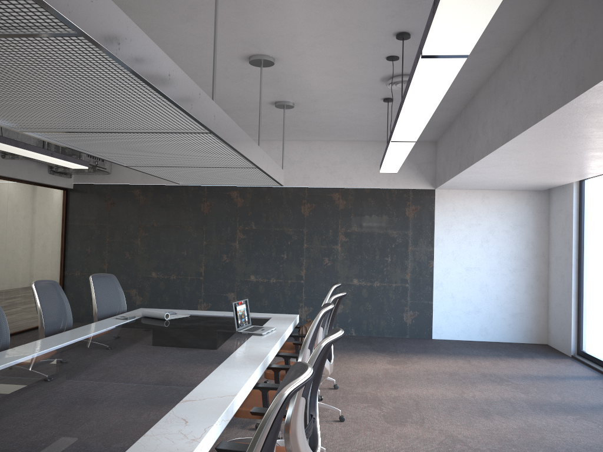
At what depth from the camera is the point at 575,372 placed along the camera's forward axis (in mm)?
6750

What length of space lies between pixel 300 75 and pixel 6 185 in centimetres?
517

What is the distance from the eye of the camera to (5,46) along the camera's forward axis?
1970 mm

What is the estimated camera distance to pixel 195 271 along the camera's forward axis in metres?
9.29

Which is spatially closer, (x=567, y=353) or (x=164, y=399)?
(x=164, y=399)

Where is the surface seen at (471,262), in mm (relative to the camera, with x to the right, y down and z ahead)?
(2863, 610, 8799)

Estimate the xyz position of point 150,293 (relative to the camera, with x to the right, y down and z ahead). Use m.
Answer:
(-2.71, 1.21, 9.35)

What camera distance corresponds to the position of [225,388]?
9.83ft

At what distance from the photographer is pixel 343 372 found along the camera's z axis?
6403 mm

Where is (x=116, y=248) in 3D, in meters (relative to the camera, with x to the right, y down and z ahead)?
(-3.34, 0.41, 9.44)

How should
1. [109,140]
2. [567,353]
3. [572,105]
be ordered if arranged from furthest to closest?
[567,353] → [109,140] → [572,105]

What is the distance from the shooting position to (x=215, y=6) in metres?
3.40

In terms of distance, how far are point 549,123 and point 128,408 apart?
3472 millimetres

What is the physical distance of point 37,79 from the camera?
2.37 meters

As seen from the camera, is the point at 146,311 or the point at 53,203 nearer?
the point at 146,311

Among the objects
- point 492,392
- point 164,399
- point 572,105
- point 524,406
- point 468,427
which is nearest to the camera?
point 164,399

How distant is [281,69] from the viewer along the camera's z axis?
5340mm

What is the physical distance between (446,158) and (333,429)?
188 inches

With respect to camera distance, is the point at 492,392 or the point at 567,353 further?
the point at 567,353

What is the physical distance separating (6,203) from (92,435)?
6.84 meters

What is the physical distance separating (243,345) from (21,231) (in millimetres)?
5774

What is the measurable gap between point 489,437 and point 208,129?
3.39 m

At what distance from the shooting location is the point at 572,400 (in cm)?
550
